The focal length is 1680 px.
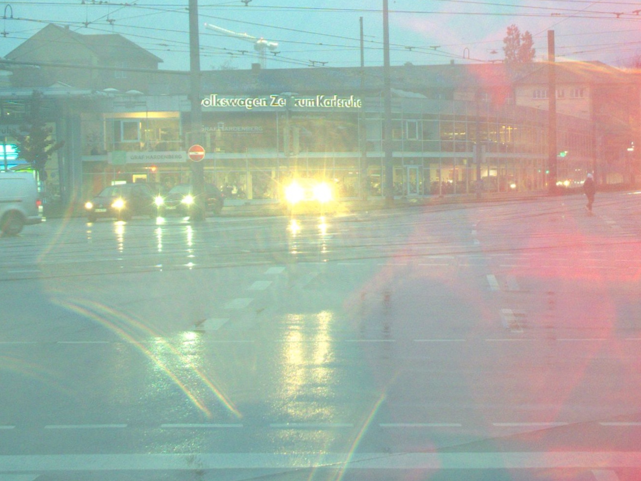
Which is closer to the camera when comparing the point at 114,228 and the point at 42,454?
the point at 42,454

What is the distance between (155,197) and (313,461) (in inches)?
2020

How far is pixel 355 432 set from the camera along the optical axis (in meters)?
10.5

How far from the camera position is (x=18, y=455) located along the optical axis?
9.48 metres

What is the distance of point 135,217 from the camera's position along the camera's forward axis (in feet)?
198

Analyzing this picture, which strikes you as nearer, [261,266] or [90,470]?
[90,470]

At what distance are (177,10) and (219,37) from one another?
180 cm

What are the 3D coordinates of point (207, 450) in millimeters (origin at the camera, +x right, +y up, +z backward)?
(-656, -1216, -9787)

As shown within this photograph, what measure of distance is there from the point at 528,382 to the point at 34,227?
123 ft

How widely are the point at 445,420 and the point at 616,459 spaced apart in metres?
1.52

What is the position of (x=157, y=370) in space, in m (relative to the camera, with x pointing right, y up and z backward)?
(-5.86, -4.64, -60.42)

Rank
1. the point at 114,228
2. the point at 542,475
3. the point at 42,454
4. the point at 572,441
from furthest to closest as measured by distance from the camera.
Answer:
1. the point at 114,228
2. the point at 572,441
3. the point at 42,454
4. the point at 542,475

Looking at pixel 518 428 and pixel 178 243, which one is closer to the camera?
pixel 518 428

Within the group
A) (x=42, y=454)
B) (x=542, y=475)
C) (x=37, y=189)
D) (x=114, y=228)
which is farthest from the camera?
(x=114, y=228)

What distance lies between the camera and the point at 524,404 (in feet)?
39.1

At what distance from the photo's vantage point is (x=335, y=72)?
6045cm

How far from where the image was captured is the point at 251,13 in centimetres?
6027

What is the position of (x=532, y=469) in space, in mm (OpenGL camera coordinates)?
(1175, -1262, -9329)

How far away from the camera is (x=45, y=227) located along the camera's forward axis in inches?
1950

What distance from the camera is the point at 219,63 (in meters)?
60.3

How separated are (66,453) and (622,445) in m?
3.29

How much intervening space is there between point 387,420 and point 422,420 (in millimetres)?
227

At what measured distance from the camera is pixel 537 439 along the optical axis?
10.3 meters
